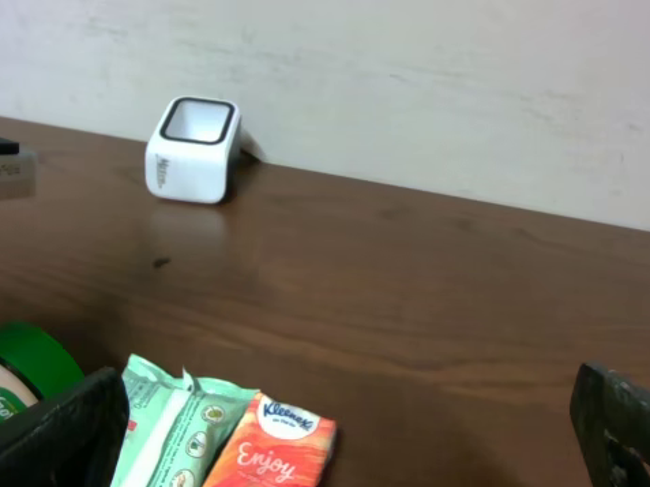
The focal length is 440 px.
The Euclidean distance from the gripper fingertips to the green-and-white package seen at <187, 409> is 17 cm.
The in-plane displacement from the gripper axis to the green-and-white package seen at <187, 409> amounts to 8 cm left and 11 cm down.
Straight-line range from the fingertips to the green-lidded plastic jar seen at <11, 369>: 20 cm.
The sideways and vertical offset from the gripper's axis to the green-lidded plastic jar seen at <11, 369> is 16 cm left and 7 cm down.
